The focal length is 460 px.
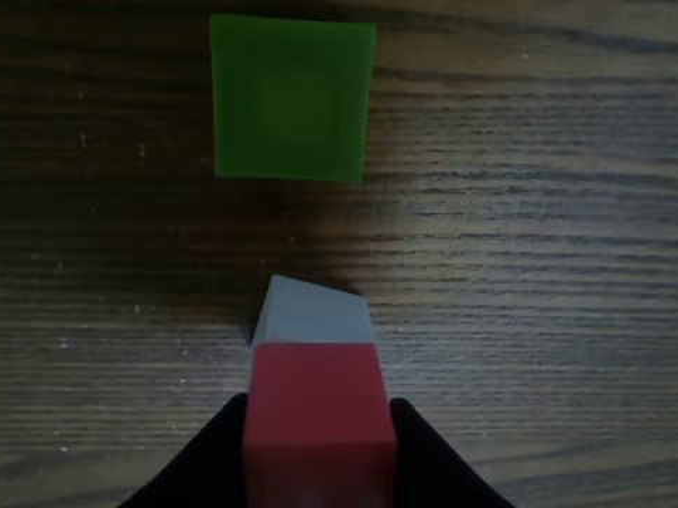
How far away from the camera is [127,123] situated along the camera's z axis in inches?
3.88

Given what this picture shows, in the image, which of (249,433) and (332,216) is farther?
(332,216)

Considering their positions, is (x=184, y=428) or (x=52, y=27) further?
(x=184, y=428)

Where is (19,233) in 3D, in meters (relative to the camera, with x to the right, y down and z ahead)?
(-0.078, -0.005, 0.107)

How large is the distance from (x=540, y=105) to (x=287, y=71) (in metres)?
0.062

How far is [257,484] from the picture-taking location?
3.00 inches

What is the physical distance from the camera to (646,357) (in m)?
0.139

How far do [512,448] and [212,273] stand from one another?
0.112 metres

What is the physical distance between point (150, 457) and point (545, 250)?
5.23 inches

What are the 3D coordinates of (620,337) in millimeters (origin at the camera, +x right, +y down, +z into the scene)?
(81, 24, 135)

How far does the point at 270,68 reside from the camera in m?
0.071

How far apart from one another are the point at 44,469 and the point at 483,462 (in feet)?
0.469

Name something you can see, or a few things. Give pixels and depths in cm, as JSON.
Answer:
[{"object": "grey cube", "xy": [314, 313], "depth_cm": 11.0}, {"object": "green cube", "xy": [294, 96], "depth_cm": 7.3}]

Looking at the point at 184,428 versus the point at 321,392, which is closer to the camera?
the point at 321,392

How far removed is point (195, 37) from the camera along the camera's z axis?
0.304 feet

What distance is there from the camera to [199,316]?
0.398ft

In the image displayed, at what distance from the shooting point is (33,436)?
0.442 ft

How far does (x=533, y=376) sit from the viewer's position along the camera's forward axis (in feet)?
0.455
